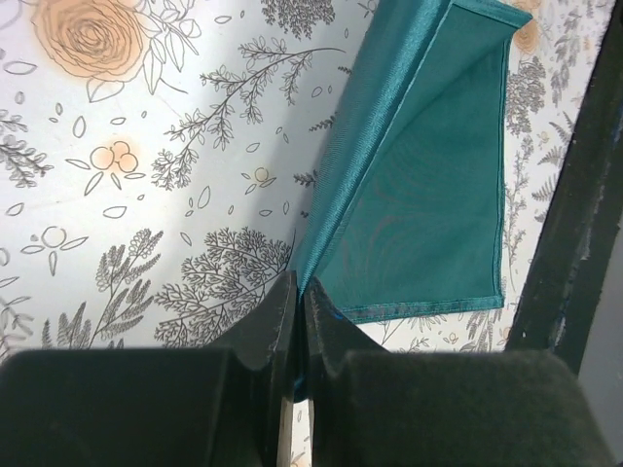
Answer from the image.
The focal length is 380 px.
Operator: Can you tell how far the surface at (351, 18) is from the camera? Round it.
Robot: 9 inches
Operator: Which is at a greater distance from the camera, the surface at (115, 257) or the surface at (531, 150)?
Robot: the surface at (531, 150)
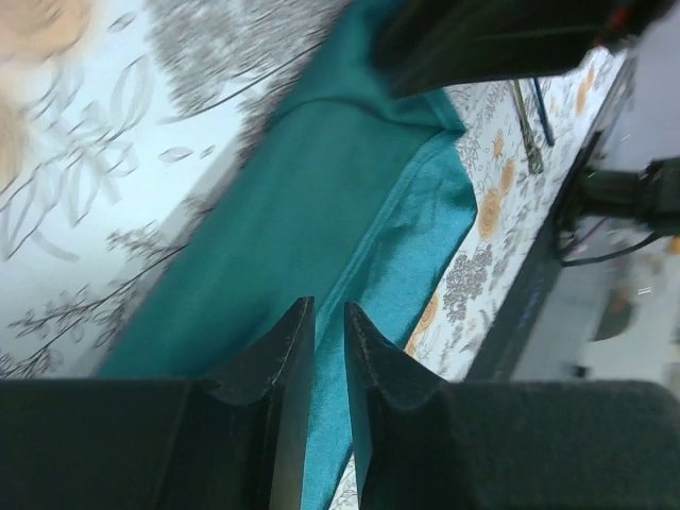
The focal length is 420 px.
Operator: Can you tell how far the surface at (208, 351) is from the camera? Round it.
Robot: 6 inches
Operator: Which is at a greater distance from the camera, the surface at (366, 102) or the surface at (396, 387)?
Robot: the surface at (366, 102)
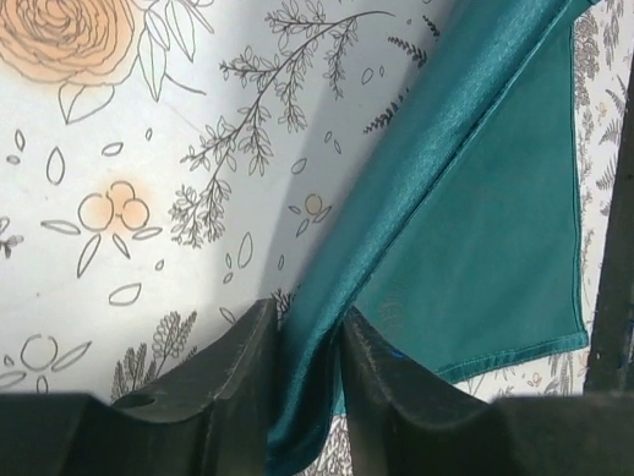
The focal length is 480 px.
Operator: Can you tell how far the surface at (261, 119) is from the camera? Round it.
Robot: 6 inches
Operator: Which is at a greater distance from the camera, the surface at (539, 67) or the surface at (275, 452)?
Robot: the surface at (539, 67)
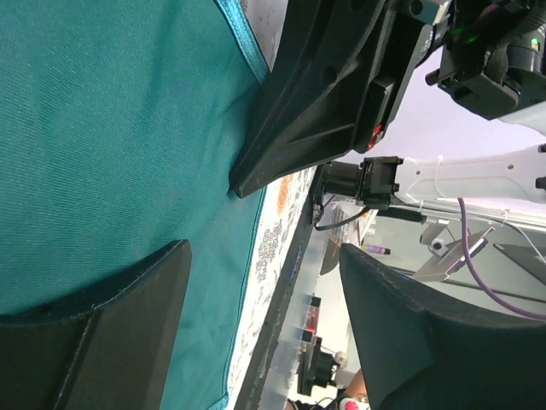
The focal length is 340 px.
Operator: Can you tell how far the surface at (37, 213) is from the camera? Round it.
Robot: 3 inches
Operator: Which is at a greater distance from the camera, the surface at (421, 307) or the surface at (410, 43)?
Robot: the surface at (410, 43)
